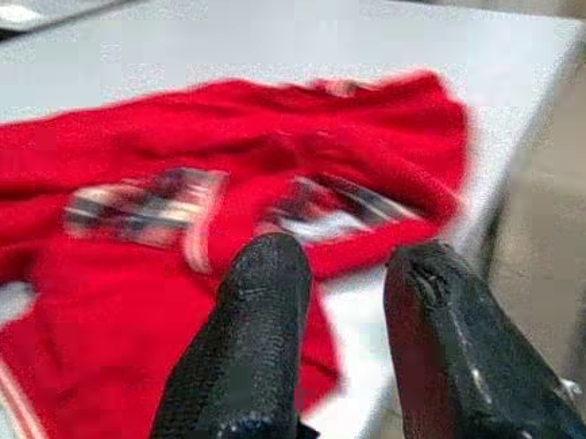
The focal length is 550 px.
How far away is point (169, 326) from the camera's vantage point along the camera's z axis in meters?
0.29

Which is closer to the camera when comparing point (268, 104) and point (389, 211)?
point (389, 211)

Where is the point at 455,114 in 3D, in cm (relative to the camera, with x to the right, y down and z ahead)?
(13.6, -8.8, 46.1)

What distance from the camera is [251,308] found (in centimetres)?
7.2

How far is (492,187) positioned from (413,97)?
0.15m

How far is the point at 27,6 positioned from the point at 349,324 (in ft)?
2.81

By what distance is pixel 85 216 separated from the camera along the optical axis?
0.37 meters

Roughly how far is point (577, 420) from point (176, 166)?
37.5 centimetres

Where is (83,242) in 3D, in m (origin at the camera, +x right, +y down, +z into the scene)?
(-0.135, 0.015, 0.353)

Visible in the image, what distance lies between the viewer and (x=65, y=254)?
0.33 meters

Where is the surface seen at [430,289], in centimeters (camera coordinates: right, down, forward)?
(1.9, 1.0, 7.6)

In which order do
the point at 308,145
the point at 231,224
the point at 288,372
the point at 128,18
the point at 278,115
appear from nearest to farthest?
1. the point at 288,372
2. the point at 231,224
3. the point at 308,145
4. the point at 278,115
5. the point at 128,18

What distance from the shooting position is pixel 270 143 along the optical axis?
40.3cm

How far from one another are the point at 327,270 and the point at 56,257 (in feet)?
0.52

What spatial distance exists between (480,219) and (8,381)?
11.56 inches

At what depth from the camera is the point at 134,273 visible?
32.6 centimetres

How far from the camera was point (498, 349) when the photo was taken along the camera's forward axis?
0.213 ft

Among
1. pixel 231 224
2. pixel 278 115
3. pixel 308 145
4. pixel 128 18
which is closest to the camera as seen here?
pixel 231 224

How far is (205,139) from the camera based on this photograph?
1.433ft

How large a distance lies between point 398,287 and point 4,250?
0.30 metres

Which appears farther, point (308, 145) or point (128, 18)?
point (128, 18)

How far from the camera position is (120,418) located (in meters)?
0.24

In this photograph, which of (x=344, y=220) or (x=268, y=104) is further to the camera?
(x=268, y=104)
